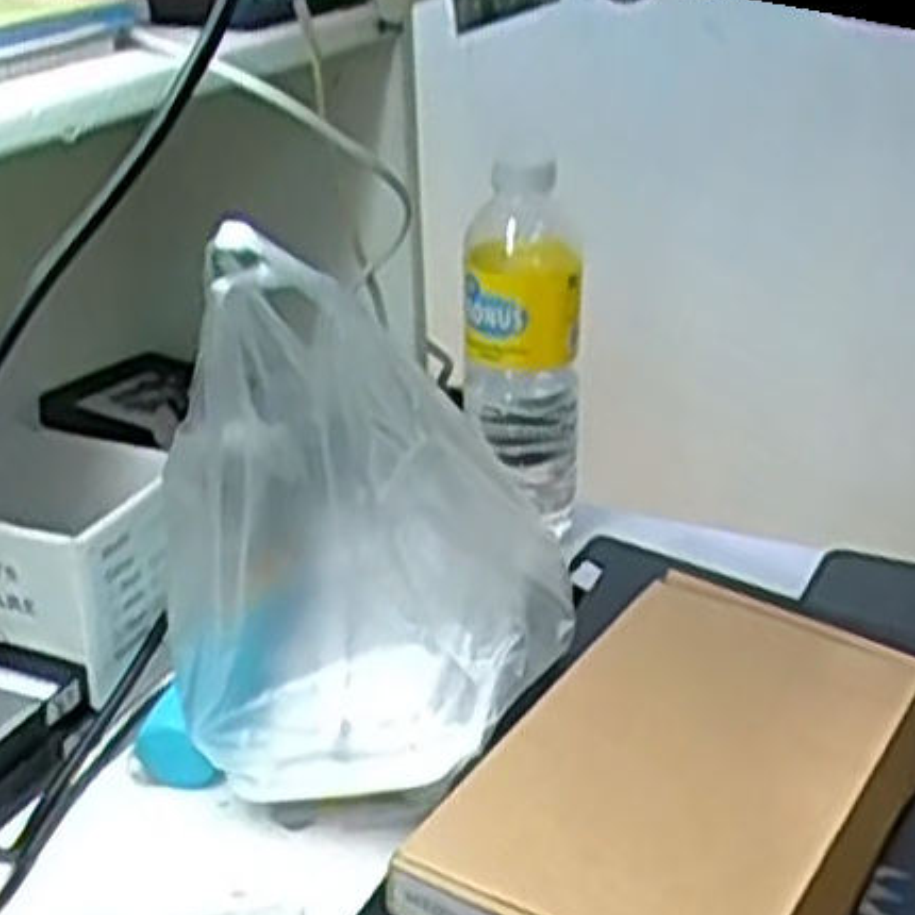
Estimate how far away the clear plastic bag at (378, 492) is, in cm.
60.6
